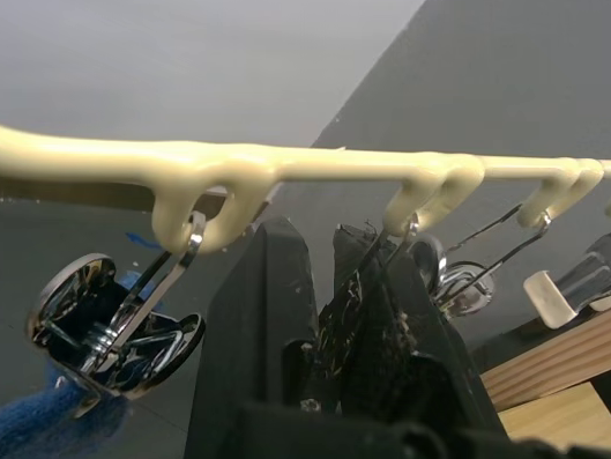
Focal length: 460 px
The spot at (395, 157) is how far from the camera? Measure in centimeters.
approximately 8.4 centimeters

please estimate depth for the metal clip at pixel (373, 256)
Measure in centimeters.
approximately 8.7 centimeters

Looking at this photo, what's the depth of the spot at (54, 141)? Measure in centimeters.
approximately 6.9 centimeters

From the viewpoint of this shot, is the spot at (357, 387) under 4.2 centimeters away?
no

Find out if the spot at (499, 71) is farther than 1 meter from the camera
no

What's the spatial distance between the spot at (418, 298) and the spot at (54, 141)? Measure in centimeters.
approximately 6.4 centimeters

